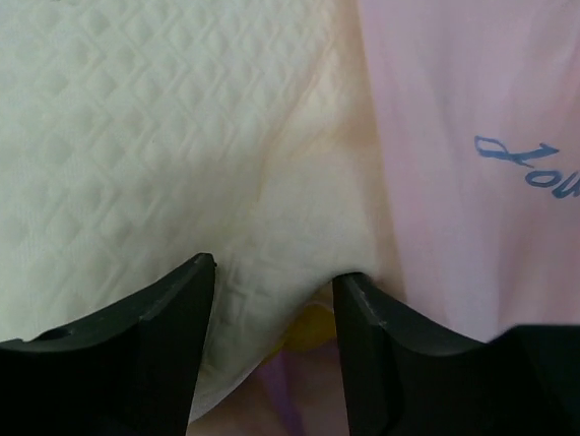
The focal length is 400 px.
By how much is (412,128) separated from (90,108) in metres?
0.121

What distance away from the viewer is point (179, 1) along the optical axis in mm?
163

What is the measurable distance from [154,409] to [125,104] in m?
0.106

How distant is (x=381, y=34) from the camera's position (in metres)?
0.168

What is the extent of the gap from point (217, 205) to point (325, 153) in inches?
1.74

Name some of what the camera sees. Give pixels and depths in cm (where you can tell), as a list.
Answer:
- pillowcase (470,86)
- pillow (115,127): 14.2 cm

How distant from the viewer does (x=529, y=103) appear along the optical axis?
0.179 m

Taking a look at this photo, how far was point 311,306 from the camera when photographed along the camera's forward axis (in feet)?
0.451

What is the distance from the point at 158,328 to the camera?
92mm

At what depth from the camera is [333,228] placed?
129mm

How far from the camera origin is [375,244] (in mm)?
131

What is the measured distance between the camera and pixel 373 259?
13.0 cm

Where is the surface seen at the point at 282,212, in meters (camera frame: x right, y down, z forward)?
(-0.002, -0.002, 0.133)

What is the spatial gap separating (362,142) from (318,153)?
18 millimetres

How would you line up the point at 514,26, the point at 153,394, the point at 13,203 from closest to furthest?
the point at 153,394
the point at 13,203
the point at 514,26

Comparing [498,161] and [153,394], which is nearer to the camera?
[153,394]

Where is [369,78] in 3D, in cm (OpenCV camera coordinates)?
(3.3, -5.7, 16.4)

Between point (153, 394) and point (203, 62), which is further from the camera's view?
point (203, 62)
